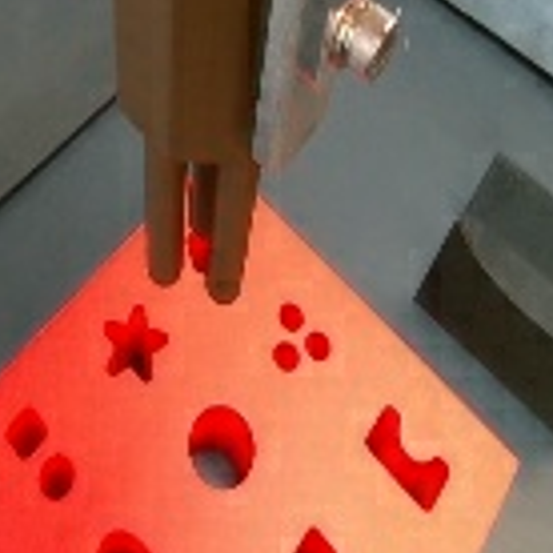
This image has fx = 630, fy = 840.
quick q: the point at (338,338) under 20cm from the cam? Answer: no
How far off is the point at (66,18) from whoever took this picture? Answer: roughly 44.4cm
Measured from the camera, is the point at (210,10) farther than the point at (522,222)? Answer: no
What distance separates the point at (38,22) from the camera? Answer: roughly 42.9cm
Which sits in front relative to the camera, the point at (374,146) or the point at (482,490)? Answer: the point at (482,490)
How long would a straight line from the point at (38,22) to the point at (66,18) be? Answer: roughly 2.3cm
